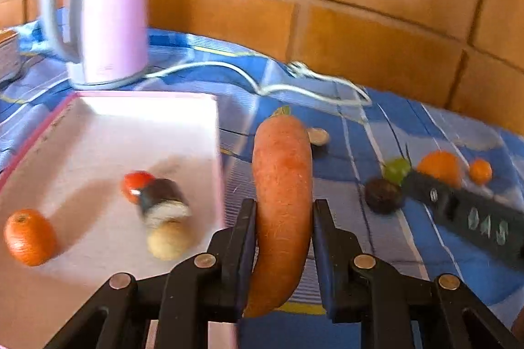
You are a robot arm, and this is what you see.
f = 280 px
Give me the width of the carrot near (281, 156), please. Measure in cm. The physical width of the carrot near (281, 156) comes out to 2 centimeters.
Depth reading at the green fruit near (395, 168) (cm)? From the viewpoint of this photo, the green fruit near (395, 168) is 30 centimeters away.
